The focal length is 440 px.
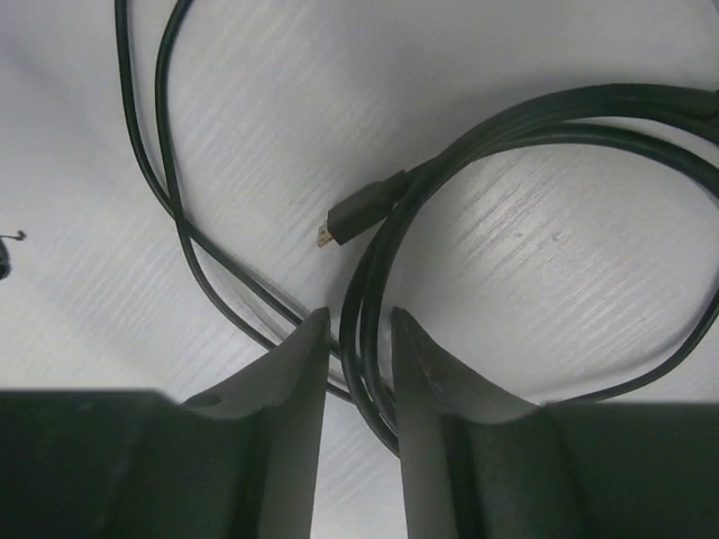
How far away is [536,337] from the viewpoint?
14.7 centimetres

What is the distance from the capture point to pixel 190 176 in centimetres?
14.1

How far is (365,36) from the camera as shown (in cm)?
12.1

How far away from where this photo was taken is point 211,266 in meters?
0.152

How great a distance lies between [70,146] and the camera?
142 mm

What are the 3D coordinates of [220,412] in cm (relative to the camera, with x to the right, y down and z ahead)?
(-2.2, 2.1, 6.8)

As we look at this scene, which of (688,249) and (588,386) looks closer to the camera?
(688,249)

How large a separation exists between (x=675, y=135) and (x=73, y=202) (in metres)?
0.189

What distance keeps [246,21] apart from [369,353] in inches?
4.12

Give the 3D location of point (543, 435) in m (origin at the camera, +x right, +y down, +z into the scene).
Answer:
(0.014, 0.012, 0.033)

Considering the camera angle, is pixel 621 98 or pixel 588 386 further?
pixel 588 386

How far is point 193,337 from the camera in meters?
0.164

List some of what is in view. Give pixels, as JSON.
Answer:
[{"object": "black cable", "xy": [539, 112]}]

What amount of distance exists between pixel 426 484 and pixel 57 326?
16.4 centimetres

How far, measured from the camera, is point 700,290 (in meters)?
0.135

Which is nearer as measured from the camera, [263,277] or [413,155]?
[413,155]

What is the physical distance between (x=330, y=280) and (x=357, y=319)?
1.6cm

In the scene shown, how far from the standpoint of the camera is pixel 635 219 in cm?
13.0
